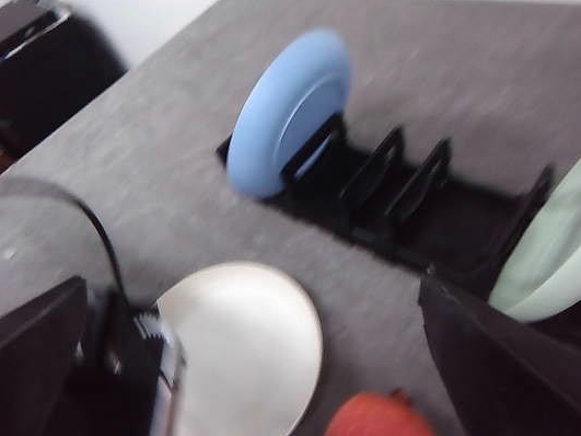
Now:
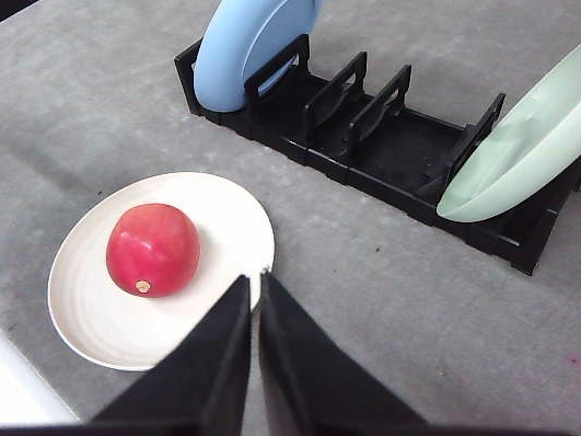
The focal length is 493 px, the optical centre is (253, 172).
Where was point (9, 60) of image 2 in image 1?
[80, 155]
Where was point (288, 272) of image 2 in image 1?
[340, 370]
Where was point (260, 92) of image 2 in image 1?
[299, 175]
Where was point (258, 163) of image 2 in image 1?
[306, 245]
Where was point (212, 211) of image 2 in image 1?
[262, 304]
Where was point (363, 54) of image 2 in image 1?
[399, 128]
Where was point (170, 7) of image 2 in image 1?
[218, 85]
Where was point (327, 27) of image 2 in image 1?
[369, 90]
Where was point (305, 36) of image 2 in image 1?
[338, 116]
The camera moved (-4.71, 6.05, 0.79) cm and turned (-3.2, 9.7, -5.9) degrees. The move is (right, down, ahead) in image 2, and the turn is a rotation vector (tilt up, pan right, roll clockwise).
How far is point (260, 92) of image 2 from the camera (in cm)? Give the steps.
Same point in image 1: (299, 175)
Lens distortion: small
Without the rotation = (299, 175) rotated by (3.2, -9.7, 5.9) degrees = (216, 148)
Disparity in y = 148 − 92 = 56 px
Pixels from centre = 148 − 172 = -24 px
Depth = (focal length × move down − pixels from centre × move ahead) / disparity = (493 × 6.05 − (-24) × 0.79) / 56 = (2982.65 − (-18.96)) / 56 = 3001.61 / 56 = 53.6 cm
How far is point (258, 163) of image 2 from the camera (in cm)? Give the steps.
Same point in image 1: (306, 245)
Lens distortion: small
Without the rotation = (306, 245) rotated by (3.2, -9.7, 5.9) degrees = (216, 218)
Disparity in y = 218 − 163 = 55 px
Pixels from centre = 218 − 172 = 46 px
Depth = (focal length × move down − pixels from centre × move ahead) / disparity = (493 × 6.05 − 46 × 0.79) / 55 = (2982.65 − 36.34) / 55 = 2946.31 / 55 = 53.6 cm
